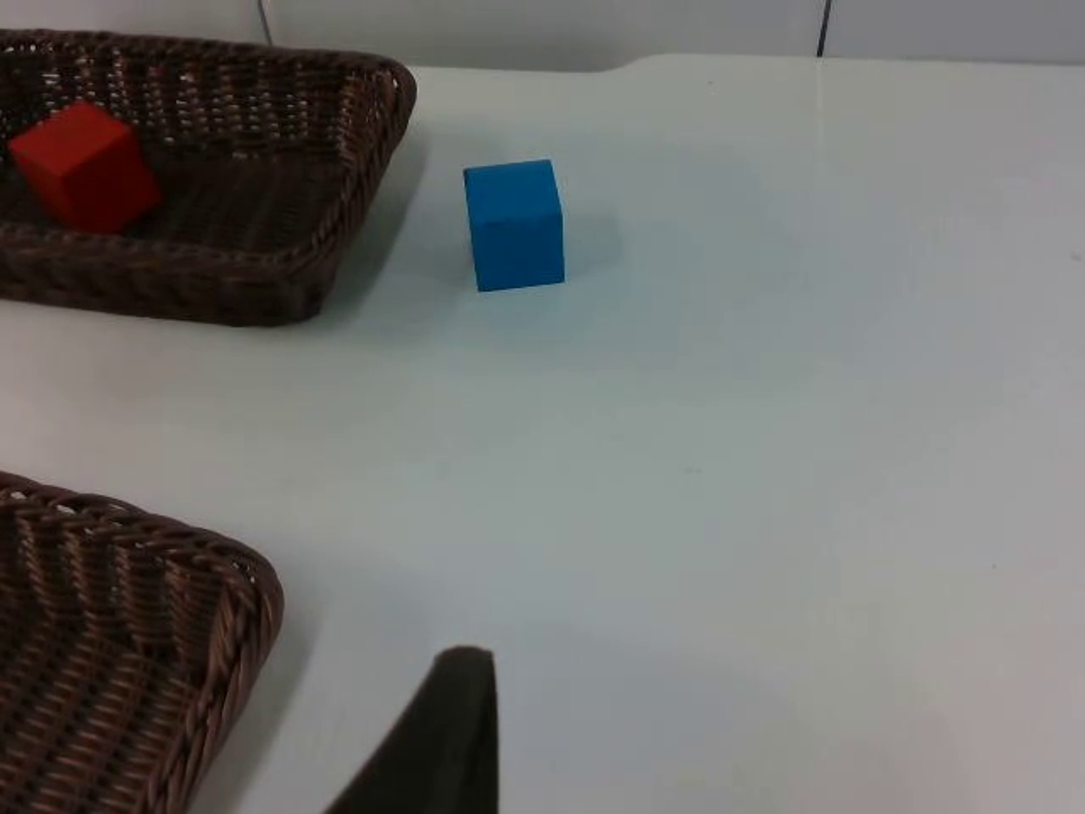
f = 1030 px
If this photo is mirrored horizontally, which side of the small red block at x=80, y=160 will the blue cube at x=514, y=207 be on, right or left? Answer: left
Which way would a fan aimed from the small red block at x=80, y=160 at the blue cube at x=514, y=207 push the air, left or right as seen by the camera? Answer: right
